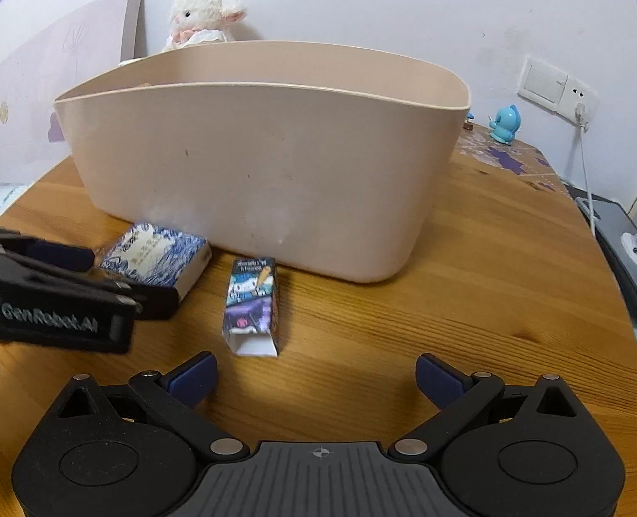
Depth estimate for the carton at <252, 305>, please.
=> 15.0 centimeters
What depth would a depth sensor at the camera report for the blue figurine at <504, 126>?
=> 41.6 centimeters
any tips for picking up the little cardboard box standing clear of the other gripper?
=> grip lightly, thin card can crush
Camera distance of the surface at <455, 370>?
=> 10.1 centimeters
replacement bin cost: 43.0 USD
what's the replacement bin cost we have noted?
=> 43.0 USD
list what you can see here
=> A beige plastic bin, two small printed boxes, black gripper parts, a white plush toy, a small blue figurine, and a wall switch and socket with a cable, around a wooden table.
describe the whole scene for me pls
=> A large beige bin sits on a wooden table with two small printed boxes in front of it. One box is at a black gripper on the left, and another pair of black jaws is open at the bottom of the view. Behind are a plush toy, a small blue figurine and a white wall with a switch and socket.
